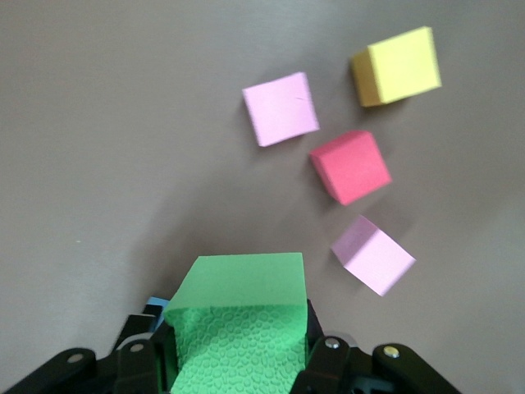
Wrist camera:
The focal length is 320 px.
- How wide do my fingers need to spread to hold the yellow block at pixel x=397, y=66?
- 6.3 centimeters
- Pick the farther one: the green block at pixel x=239, y=316 or the yellow block at pixel x=397, y=66.
- the yellow block
- Give the 3D distance separating the yellow block at pixel x=397, y=66 and the green block at pixel x=239, y=316.
- 30.5 centimeters
